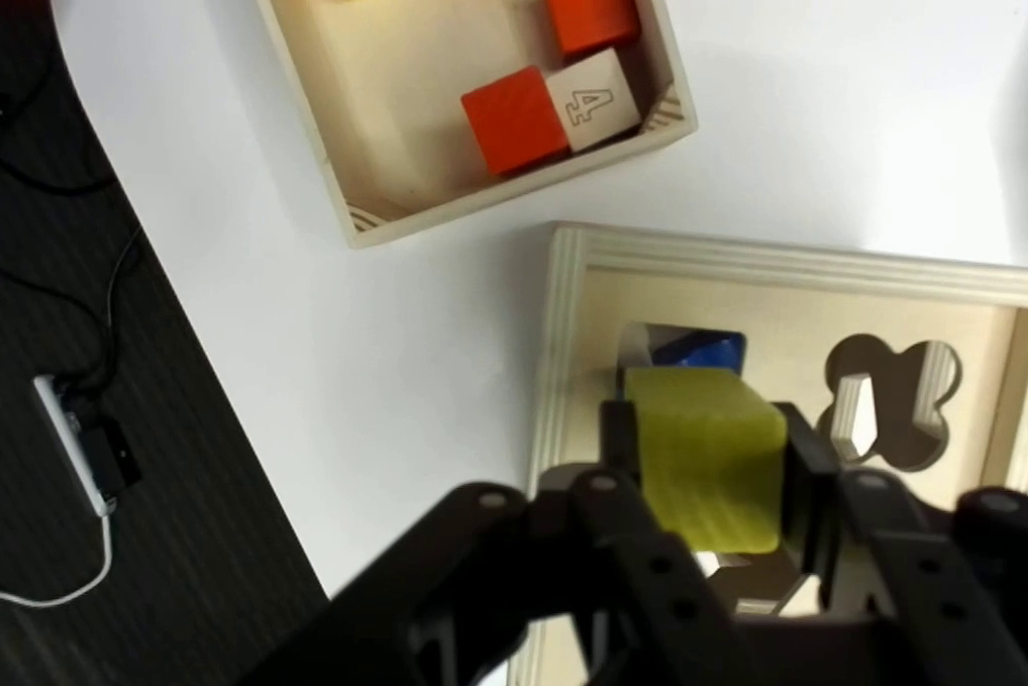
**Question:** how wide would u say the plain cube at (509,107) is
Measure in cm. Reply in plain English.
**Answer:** In reality, the plain cube at (509,107) is 2.9 cm wide.

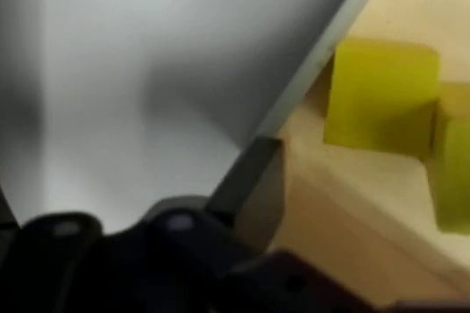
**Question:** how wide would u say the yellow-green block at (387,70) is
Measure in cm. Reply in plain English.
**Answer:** In reality, the yellow-green block at (387,70) is 2.8 cm wide.

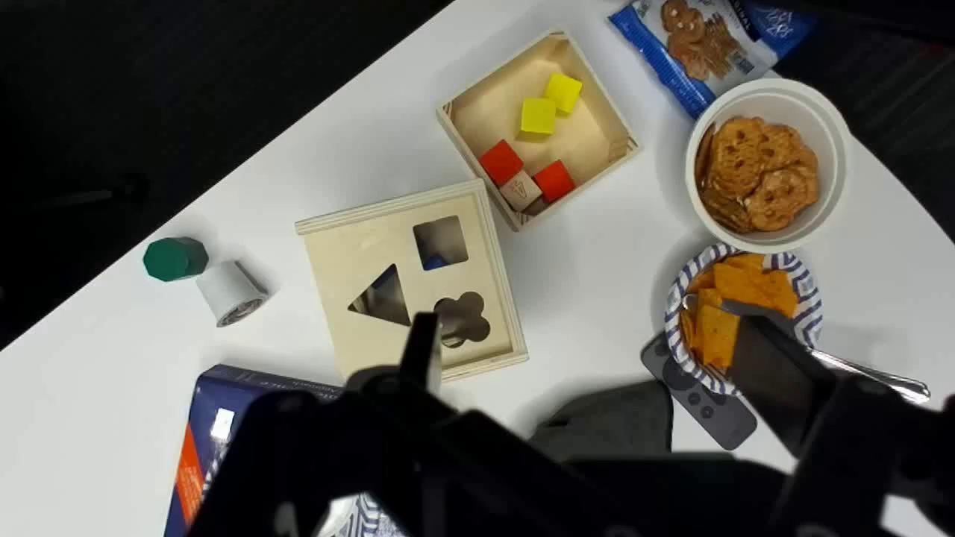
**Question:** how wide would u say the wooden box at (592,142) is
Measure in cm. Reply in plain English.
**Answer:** In reality, the wooden box at (592,142) is 13.5 cm wide.

